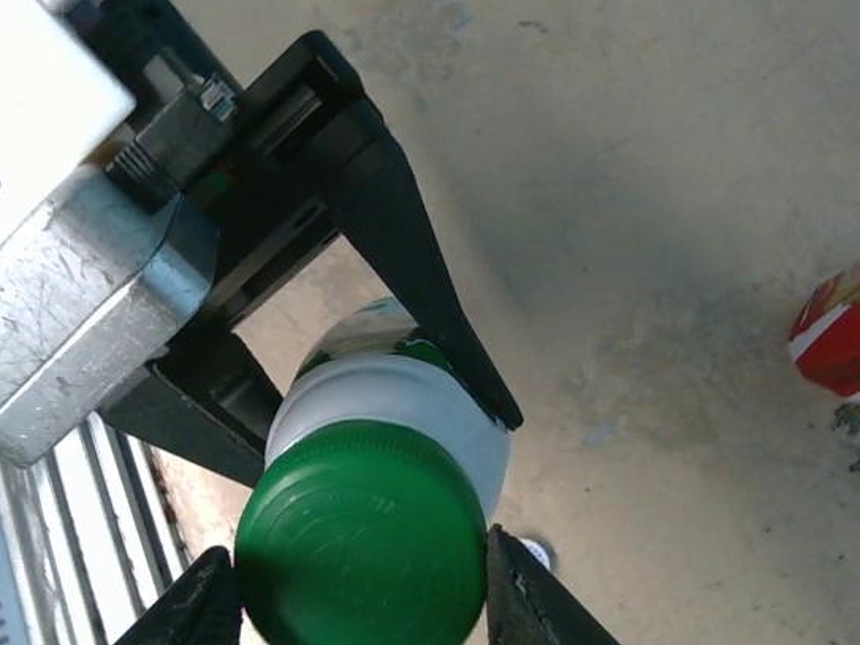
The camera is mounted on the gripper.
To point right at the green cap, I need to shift 0 mm left and 4 mm up.
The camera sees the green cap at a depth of 91 mm.
